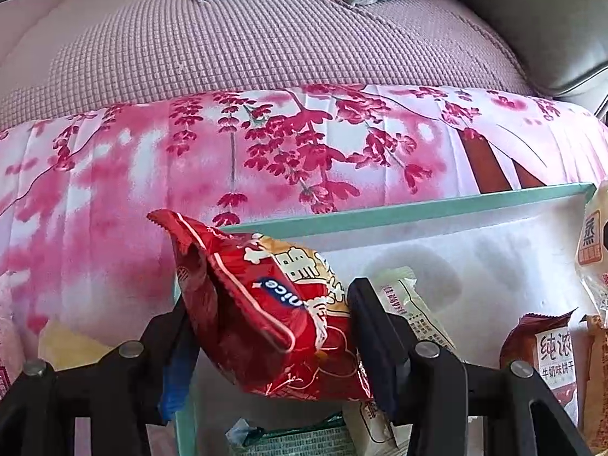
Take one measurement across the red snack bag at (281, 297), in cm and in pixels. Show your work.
Physical size ≈ 4.5 cm
Edge pixels: (194, 332), (334, 276)
Apparent size = sqrt((334 - 194)^2 + (332 - 276)^2) = 151 px
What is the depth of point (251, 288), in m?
0.09
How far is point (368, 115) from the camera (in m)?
0.23
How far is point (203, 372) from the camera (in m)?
0.14
